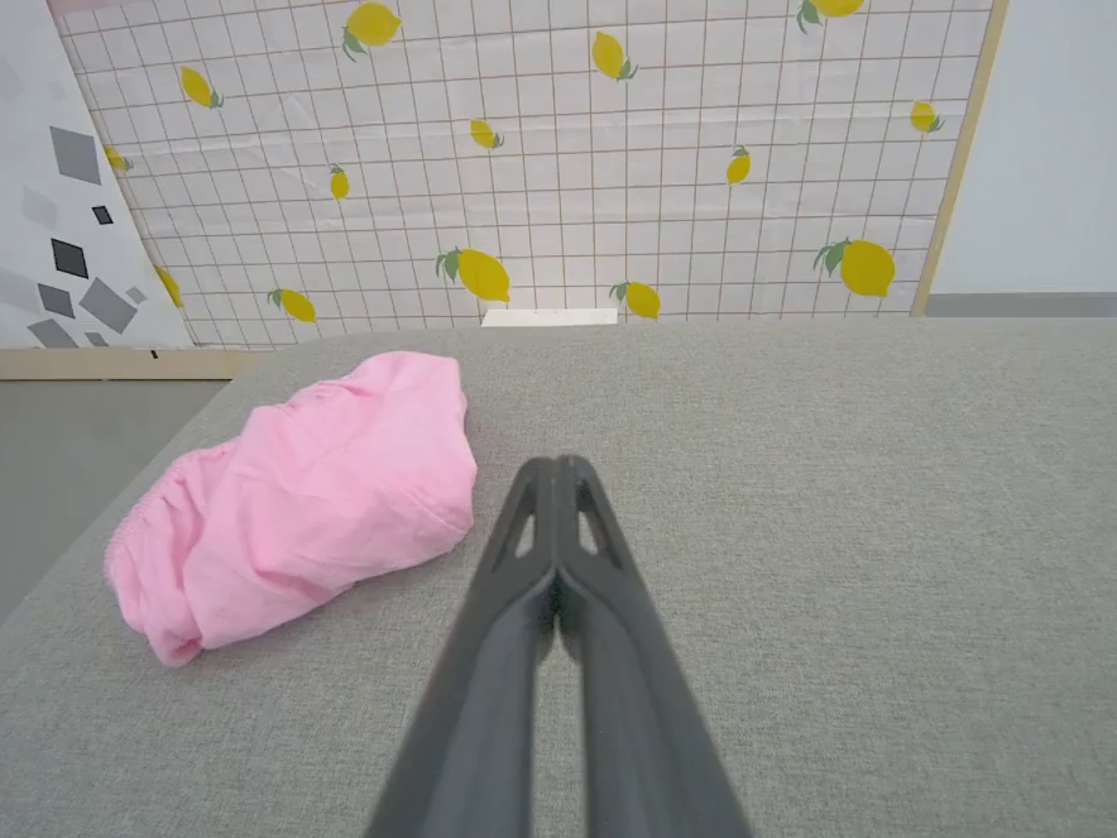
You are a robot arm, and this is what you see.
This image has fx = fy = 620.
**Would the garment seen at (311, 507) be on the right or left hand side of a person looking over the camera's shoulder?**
left

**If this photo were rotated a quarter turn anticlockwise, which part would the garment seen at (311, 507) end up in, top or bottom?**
bottom

